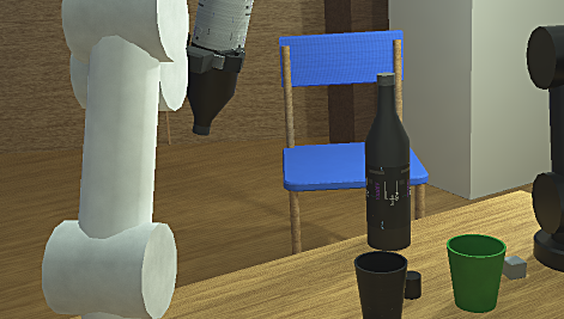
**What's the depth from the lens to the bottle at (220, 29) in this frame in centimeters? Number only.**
114.5

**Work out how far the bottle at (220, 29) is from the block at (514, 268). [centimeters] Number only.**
58.9

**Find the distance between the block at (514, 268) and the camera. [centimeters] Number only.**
110.7

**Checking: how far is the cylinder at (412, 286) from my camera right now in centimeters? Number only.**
106.4

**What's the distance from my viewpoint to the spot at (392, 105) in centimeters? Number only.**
119.0

